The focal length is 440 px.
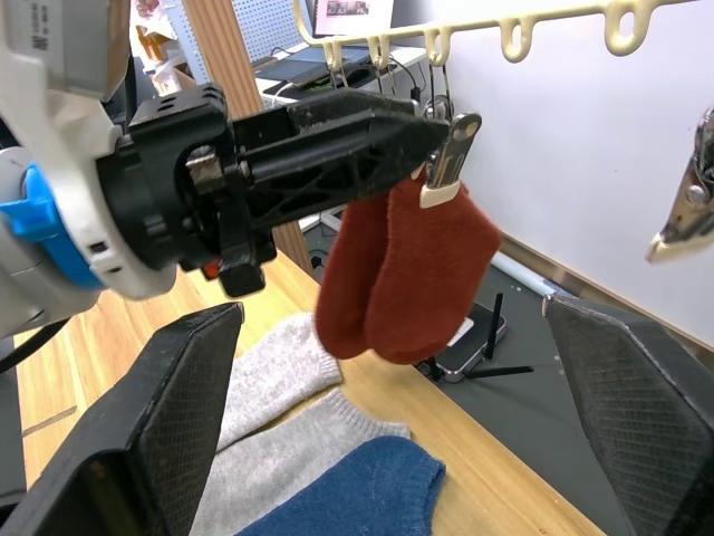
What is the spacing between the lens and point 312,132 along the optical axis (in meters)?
0.143

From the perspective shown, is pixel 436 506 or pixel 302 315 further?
pixel 302 315

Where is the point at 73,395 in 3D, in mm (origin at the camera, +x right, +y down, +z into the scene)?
(-272, 124, 410)

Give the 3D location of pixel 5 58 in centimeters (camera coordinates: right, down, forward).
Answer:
(-8.9, -5.2, 10.8)

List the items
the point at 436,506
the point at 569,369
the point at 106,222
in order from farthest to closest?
the point at 436,506, the point at 106,222, the point at 569,369

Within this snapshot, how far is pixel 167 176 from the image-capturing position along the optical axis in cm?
13.2

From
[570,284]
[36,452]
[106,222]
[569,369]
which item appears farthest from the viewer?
[570,284]

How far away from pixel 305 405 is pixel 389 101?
0.268 meters

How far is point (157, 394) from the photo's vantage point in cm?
6.4

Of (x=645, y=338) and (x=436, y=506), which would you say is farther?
(x=436, y=506)

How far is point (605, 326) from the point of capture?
0.264 feet

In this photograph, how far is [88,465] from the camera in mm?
55

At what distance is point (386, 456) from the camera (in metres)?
0.301

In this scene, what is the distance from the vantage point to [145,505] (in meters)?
0.061

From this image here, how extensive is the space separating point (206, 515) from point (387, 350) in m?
0.169

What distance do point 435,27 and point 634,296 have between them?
3.368 ft

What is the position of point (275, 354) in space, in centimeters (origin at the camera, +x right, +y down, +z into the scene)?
(-7.4, 8.0, 39.1)

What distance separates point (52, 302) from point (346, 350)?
0.222 m

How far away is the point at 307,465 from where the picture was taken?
311 mm

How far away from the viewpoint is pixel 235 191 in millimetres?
141

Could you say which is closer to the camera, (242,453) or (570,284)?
(242,453)

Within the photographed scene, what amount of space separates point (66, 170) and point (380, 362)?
0.289 metres

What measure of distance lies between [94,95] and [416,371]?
29.5 centimetres
